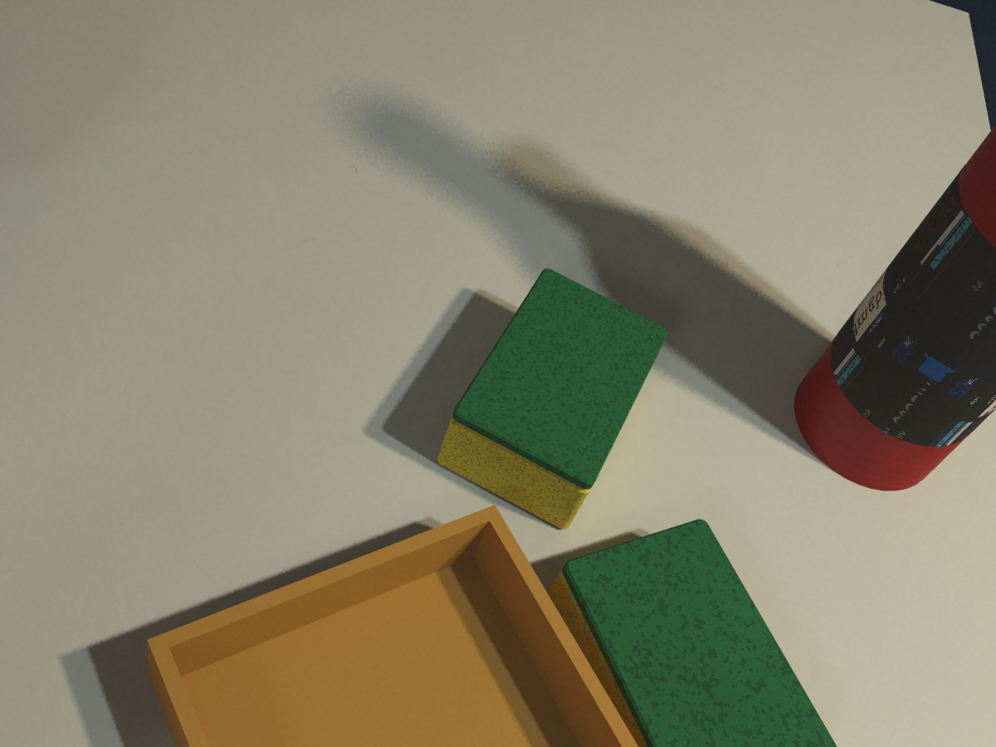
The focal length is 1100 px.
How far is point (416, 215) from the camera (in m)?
0.572
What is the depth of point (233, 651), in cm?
40.7
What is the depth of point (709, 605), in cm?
43.8
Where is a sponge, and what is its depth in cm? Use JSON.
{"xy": [552, 397], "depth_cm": 46.9}
